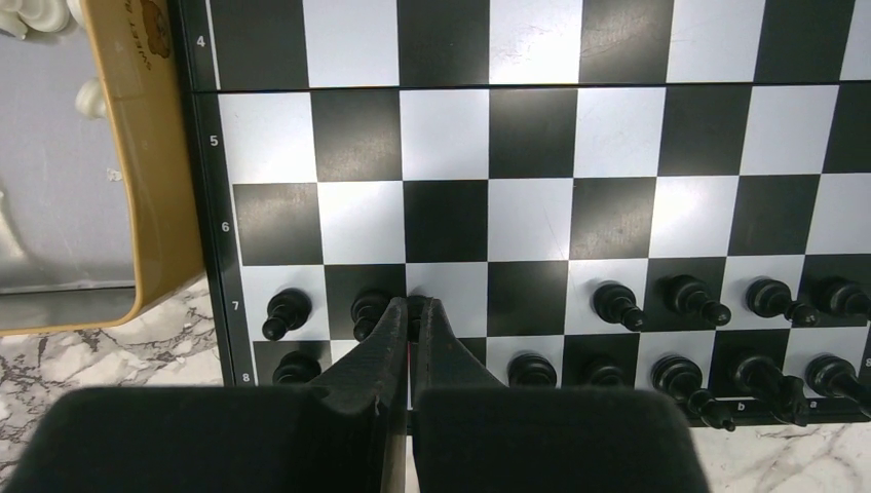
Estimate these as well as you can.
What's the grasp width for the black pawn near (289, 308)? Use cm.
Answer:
1.5 centimeters
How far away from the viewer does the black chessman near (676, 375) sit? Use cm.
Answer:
17.7 centimeters
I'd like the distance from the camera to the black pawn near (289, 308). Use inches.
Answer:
6.6 inches
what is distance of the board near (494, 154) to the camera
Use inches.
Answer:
6.4 inches
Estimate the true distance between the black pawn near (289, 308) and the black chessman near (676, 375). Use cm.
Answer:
15.5 centimeters
